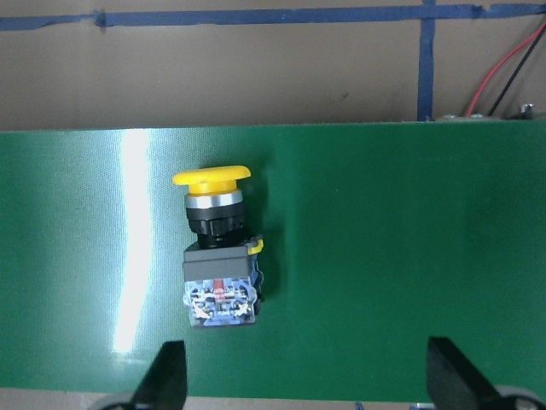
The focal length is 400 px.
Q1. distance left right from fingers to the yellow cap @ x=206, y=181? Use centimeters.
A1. left: 4.6

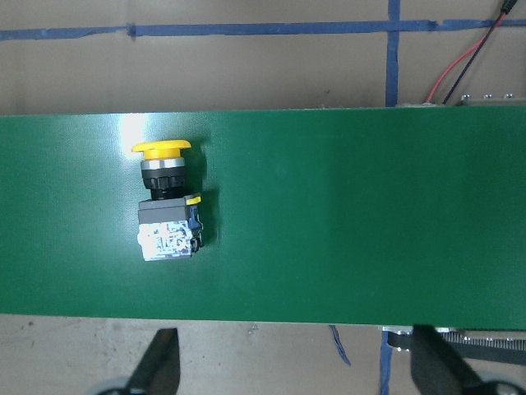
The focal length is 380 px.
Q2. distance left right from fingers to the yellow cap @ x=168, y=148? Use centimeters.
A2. left: 7.6

